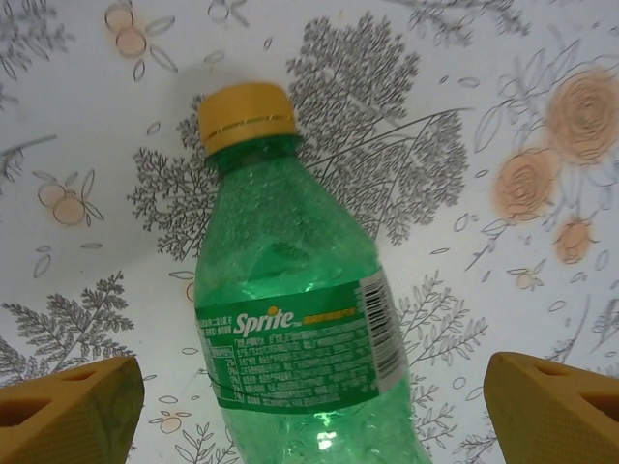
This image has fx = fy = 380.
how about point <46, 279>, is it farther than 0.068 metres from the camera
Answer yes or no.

yes

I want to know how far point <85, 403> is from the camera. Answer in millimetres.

It's about 73 millimetres away.

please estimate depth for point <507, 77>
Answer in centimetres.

I'd say 15.5 centimetres.

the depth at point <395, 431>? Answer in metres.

Depth: 0.104 metres.

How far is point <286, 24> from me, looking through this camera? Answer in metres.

Somewhere near 0.136 metres.

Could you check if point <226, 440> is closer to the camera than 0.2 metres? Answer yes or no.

yes

